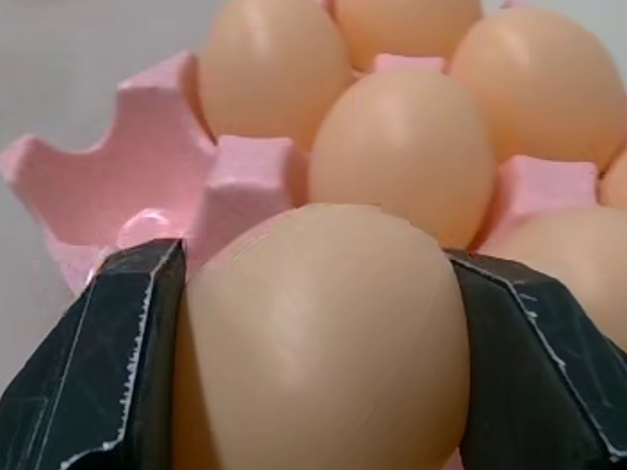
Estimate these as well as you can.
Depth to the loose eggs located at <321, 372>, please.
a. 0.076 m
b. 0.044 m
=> a.
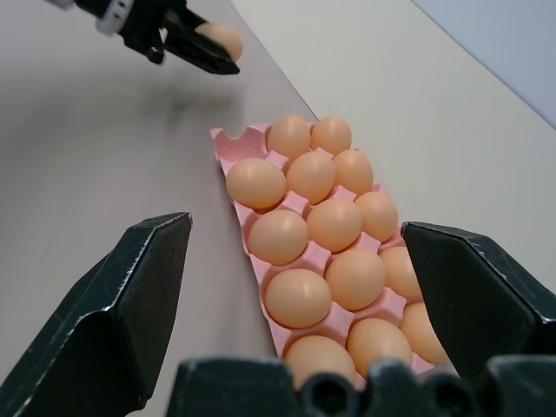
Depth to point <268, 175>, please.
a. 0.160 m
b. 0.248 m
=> b.
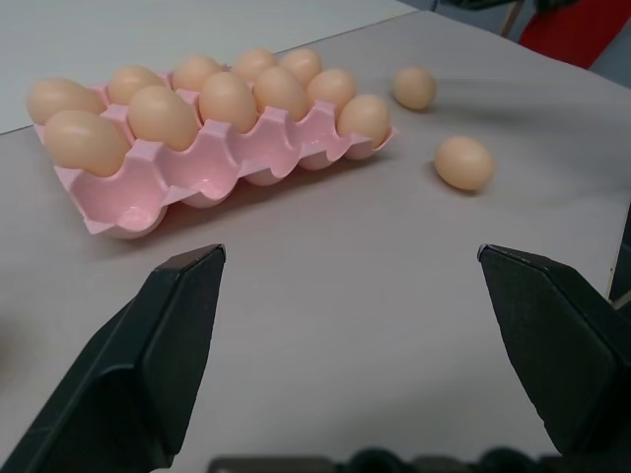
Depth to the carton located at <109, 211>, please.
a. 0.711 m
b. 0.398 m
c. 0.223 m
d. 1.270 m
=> c.
